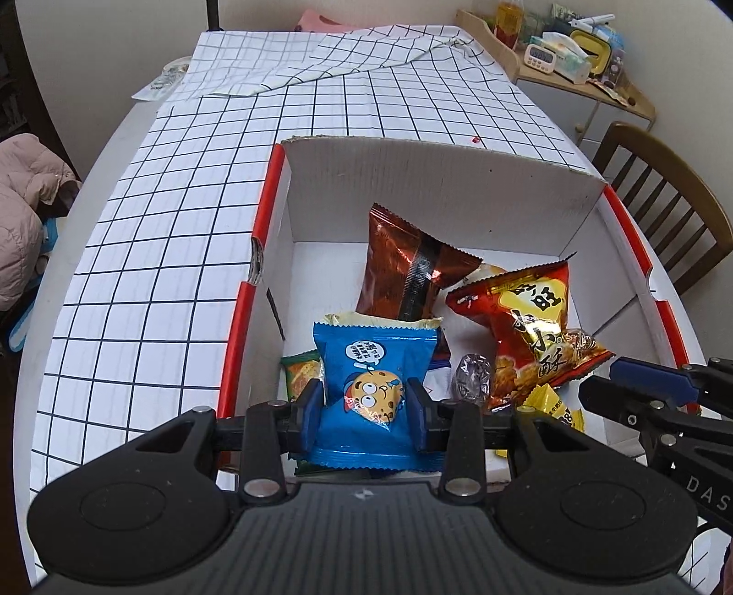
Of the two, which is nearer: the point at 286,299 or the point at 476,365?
the point at 476,365

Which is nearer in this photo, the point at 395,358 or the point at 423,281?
the point at 395,358

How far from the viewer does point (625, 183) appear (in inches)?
27.01

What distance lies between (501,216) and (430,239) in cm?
9.4

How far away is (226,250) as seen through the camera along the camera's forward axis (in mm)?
302

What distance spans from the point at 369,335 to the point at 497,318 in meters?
0.093

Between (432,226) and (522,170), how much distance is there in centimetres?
9.4

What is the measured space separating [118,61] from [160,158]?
65.2 cm

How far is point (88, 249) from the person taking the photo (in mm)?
294

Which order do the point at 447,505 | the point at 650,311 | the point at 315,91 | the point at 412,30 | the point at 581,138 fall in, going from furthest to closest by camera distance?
the point at 581,138, the point at 412,30, the point at 315,91, the point at 650,311, the point at 447,505

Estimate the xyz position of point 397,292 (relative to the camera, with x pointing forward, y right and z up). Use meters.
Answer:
(0.226, 0.023, 0.008)

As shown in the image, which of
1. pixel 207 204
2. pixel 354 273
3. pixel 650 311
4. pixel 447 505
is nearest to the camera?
pixel 447 505

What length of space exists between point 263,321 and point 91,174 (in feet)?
1.450

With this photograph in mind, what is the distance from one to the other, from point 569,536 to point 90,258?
426mm

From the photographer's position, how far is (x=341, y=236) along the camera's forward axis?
30.3 centimetres

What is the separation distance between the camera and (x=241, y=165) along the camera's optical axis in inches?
14.44

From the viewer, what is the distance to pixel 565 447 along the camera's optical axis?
72 mm

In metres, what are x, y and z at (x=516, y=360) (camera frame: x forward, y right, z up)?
(0.205, 0.100, -0.036)

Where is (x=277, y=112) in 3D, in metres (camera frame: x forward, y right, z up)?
(0.437, -0.124, 0.282)

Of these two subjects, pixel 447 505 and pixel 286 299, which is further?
pixel 286 299

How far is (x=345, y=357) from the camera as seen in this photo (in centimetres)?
16.0

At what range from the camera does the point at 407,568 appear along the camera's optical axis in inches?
1.61

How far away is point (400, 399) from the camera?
0.460 feet
